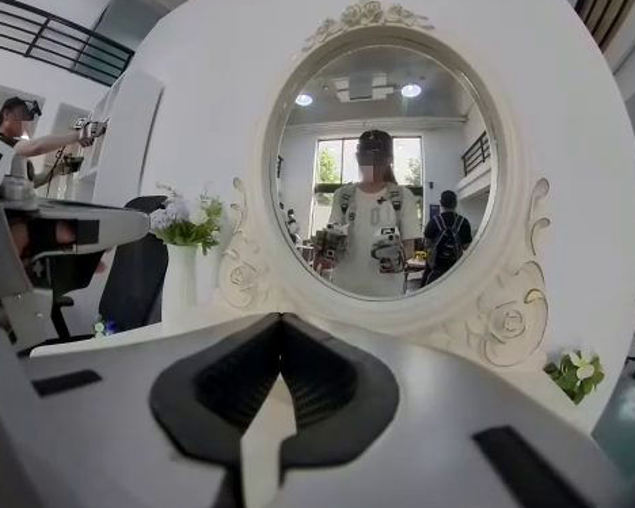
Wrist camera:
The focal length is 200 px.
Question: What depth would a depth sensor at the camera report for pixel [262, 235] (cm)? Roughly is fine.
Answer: 41

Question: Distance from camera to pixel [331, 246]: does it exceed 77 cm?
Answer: No.

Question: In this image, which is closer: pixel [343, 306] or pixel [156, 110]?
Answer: pixel [343, 306]

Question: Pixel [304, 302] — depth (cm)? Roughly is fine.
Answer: 38

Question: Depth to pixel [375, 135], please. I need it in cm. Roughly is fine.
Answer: 36

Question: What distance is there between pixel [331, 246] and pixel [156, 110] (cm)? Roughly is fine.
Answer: 126

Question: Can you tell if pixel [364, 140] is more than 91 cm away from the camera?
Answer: No.

